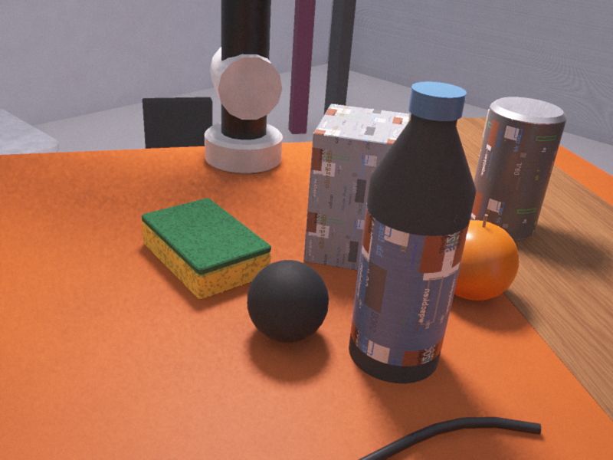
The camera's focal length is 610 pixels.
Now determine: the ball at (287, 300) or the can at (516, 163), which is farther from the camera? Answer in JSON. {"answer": "can"}
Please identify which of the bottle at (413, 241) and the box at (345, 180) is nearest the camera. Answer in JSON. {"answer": "bottle"}
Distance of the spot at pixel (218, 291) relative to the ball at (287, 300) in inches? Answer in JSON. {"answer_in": 3.7}
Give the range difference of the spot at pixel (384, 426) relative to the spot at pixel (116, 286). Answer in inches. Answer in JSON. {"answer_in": -4.2}
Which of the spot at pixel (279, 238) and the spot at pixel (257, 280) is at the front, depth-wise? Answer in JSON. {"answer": "spot at pixel (257, 280)"}
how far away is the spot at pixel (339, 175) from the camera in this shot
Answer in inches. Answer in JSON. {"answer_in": 18.8}
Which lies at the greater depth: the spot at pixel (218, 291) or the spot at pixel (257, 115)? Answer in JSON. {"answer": "spot at pixel (257, 115)"}
